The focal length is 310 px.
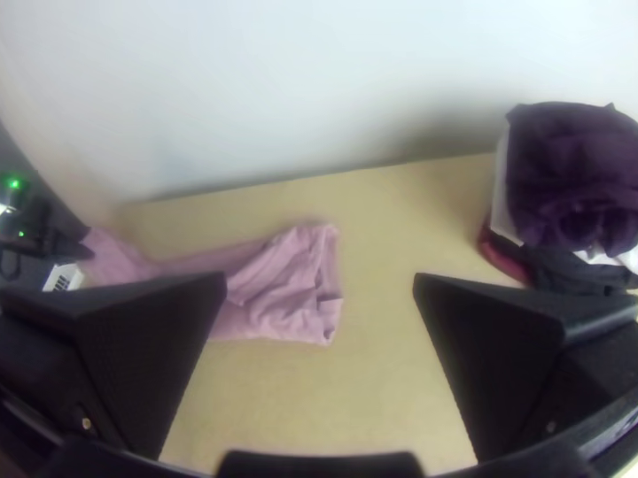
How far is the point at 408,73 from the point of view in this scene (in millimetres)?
483

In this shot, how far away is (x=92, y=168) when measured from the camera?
899 millimetres

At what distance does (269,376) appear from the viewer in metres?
0.366

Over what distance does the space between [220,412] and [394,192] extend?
0.430m

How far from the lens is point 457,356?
7.8cm

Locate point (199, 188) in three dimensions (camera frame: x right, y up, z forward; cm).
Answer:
(-36.1, 14.8, 86.3)

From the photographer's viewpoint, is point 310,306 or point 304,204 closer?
point 310,306

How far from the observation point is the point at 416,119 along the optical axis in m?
0.563

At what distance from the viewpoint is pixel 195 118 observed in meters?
0.649

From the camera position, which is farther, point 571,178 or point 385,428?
point 385,428

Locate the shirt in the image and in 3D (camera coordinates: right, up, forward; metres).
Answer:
[286, 289], at (-0.045, -0.071, 0.425)

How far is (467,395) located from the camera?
0.072m

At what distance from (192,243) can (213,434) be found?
0.387 m

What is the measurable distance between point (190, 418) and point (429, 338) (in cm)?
34.2

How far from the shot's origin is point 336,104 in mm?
568

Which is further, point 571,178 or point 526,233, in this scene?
point 526,233

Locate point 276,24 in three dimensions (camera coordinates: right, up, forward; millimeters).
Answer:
(-78, 380, 441)

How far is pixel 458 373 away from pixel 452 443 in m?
0.260
